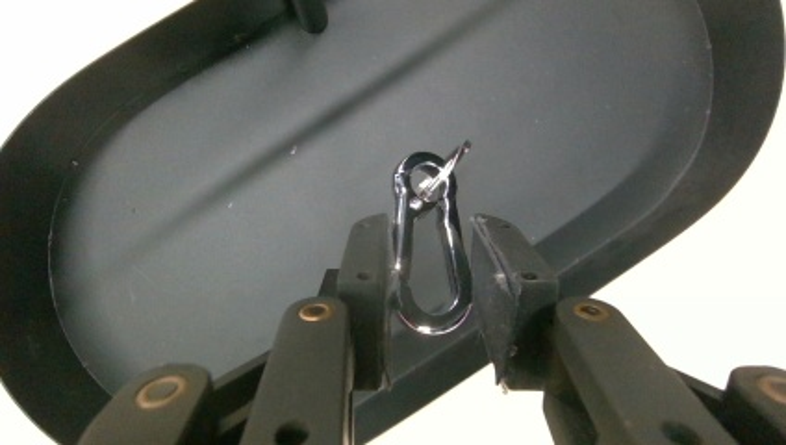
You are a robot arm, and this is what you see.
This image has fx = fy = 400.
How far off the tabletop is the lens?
around 16.3 centimeters
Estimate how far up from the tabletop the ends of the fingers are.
around 5.0 centimeters
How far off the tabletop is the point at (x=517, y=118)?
around 0.0 centimeters
